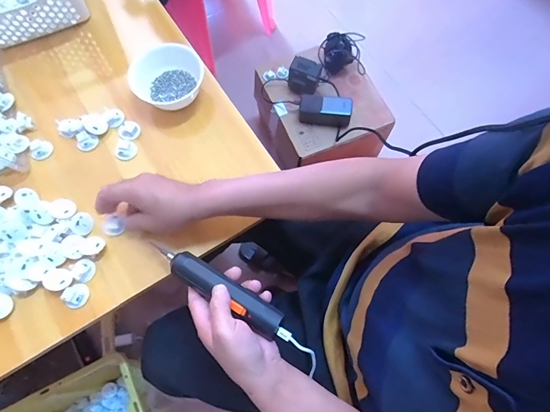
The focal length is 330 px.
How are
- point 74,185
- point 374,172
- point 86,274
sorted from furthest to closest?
point 74,185
point 86,274
point 374,172

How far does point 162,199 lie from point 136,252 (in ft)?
0.377

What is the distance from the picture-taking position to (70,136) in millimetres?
542

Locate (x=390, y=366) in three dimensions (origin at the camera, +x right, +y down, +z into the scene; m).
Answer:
(0.117, 0.163, 0.332)

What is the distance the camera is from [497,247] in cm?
24.5

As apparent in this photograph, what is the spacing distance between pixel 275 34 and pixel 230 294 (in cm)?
110.5

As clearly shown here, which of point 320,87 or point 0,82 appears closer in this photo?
point 0,82

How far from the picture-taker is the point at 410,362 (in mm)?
304

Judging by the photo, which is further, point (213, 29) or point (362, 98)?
point (213, 29)

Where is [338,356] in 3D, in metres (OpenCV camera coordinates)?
(0.091, 0.217, 0.473)

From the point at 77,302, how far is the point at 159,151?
25.2cm

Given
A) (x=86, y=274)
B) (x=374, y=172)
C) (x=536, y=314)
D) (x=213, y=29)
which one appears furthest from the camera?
(x=213, y=29)

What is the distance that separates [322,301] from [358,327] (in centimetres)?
12.8

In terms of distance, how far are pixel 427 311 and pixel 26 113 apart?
650 mm

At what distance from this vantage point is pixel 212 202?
430mm

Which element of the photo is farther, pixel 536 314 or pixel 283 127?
pixel 283 127

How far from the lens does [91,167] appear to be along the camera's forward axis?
1.724ft

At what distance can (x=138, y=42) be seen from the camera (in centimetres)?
116.6

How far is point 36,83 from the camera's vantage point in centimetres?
64.9

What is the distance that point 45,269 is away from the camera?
45.7 centimetres

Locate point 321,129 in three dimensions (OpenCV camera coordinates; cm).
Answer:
(12.1, -19.5, 85.8)

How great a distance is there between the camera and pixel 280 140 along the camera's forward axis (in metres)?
0.940

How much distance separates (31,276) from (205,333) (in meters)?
0.266
